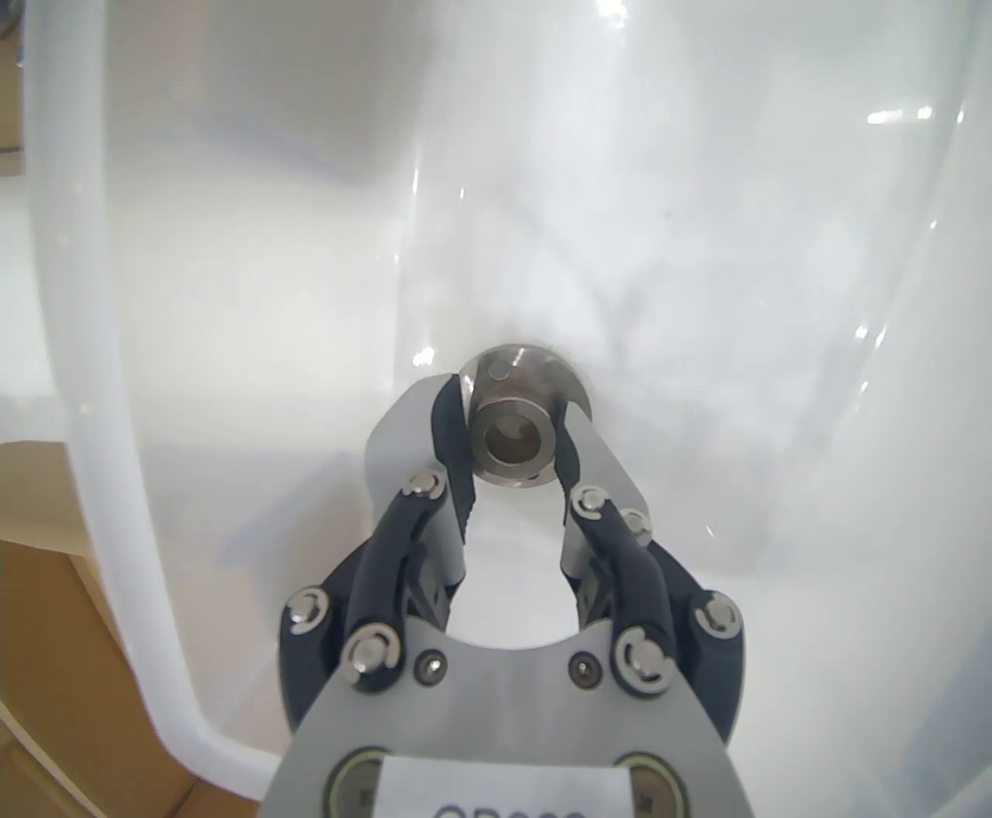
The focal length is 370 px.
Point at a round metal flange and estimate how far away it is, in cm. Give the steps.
Pixel: (514, 387)
Endpoints: (517, 344), (539, 484)
Size in the image = √((539 − 517)² + (484 − 344)²) = 142 px
Actual size ≈ 5.1 cm
Distance from the camera = focal length × actual size / size in the image = 370 × 5.1 / 142 = 13.3 cm
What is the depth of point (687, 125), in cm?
10.5
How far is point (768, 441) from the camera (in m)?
0.136
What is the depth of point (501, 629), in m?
0.180
